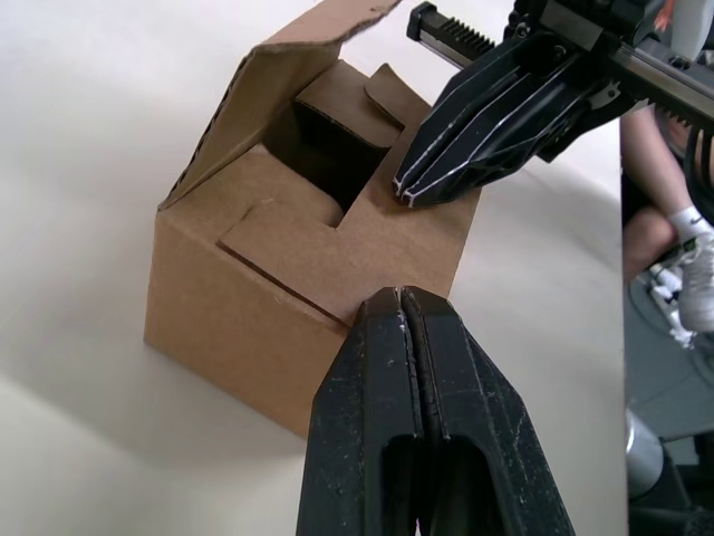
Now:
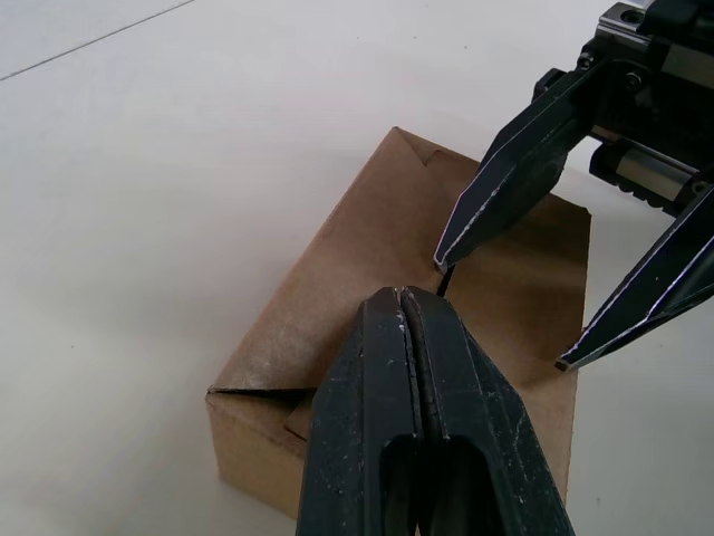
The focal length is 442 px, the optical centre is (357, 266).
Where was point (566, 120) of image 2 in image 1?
moved
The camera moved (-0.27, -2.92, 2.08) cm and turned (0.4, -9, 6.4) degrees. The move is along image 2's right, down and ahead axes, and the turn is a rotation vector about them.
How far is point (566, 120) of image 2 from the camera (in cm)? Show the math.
Same point in image 1: it moved, so can't triangulate
Depth by eye: about 12.3 cm
